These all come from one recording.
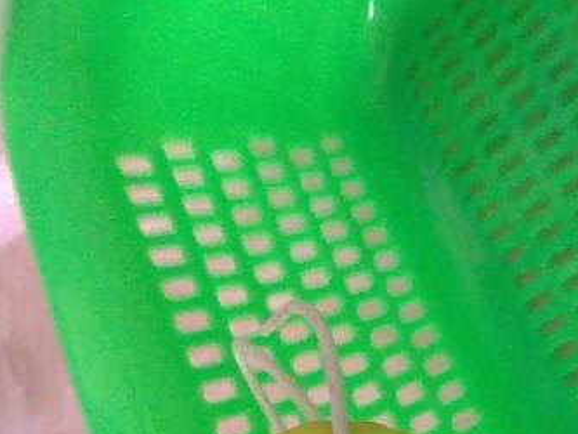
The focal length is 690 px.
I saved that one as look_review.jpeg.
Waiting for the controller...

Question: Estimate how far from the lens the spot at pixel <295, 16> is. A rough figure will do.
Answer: about 18 centimeters

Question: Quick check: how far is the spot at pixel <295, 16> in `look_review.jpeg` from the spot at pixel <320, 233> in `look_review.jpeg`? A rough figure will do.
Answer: about 6 centimeters

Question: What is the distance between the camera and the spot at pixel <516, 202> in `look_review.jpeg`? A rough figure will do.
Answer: about 17 centimeters

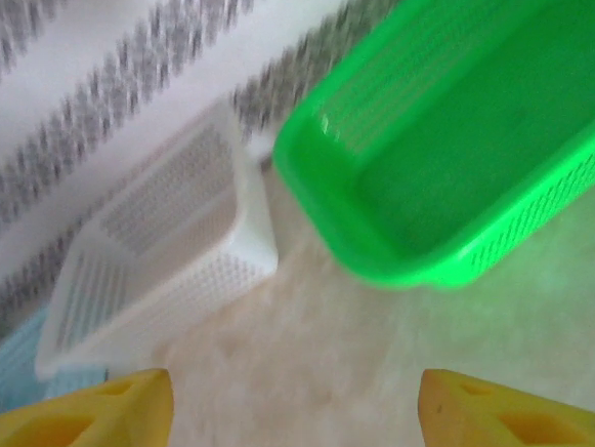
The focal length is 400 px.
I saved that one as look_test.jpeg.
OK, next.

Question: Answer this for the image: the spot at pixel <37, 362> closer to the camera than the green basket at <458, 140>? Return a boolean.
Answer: false

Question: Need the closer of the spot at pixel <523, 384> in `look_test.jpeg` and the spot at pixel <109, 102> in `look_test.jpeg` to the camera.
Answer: the spot at pixel <523, 384> in `look_test.jpeg`

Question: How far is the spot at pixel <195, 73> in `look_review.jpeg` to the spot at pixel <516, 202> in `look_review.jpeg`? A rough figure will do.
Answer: about 9 centimeters

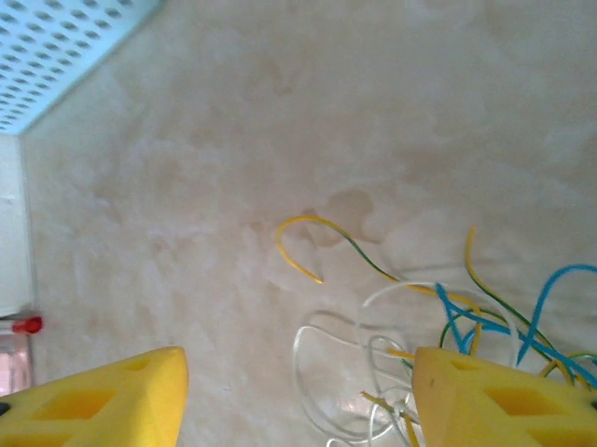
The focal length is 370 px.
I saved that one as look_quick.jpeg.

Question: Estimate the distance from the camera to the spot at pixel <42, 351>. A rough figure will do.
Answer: about 37 centimeters

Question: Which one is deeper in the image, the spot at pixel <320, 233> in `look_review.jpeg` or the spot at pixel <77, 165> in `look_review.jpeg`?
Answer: the spot at pixel <320, 233> in `look_review.jpeg`

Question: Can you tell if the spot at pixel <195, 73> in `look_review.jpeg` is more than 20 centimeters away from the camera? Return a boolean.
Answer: false

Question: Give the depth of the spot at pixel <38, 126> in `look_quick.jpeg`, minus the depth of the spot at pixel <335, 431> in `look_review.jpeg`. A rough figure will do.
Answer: 29 centimeters

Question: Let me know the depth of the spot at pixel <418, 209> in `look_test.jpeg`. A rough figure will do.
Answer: about 38 centimeters

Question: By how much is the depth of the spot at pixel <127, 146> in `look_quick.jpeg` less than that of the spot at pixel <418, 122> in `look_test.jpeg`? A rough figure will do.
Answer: 15 centimeters

